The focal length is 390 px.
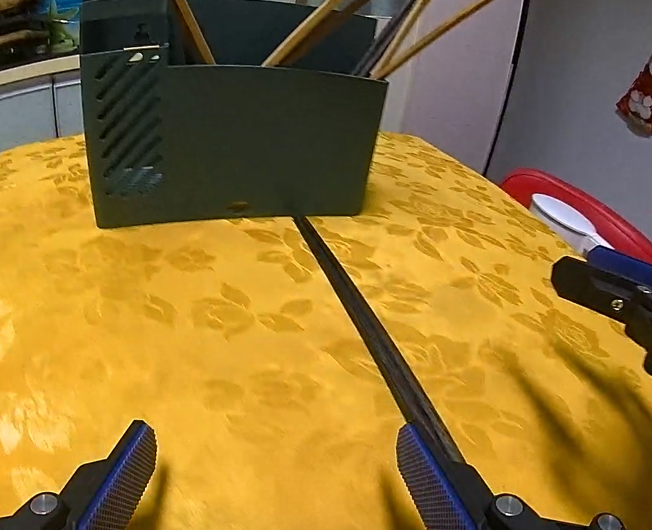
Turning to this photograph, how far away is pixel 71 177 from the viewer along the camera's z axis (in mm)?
316

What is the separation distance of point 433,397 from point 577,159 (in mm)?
2066

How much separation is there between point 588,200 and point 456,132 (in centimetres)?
36.1

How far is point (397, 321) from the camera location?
0.21m

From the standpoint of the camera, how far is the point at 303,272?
0.24 meters

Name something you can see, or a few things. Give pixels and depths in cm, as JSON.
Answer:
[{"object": "black chopstick", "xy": [363, 326], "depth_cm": 20.2}, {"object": "green holder", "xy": [237, 143], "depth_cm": 24.7}]

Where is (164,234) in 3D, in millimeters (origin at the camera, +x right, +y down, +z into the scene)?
(-109, -24, 250)

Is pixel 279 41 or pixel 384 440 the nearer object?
pixel 384 440

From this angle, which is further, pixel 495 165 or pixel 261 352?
pixel 495 165

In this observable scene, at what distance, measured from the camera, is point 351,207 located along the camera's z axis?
0.31m

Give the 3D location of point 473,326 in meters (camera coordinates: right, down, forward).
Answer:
(0.091, 0.034, 0.226)

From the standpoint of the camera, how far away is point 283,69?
8.93 inches

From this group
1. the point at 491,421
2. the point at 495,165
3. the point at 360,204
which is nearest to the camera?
the point at 491,421

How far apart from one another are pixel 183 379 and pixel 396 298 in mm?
134

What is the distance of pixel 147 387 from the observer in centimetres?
14.6

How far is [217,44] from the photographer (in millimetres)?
239

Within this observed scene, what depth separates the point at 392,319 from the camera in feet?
0.71

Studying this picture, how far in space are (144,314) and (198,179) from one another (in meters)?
0.11
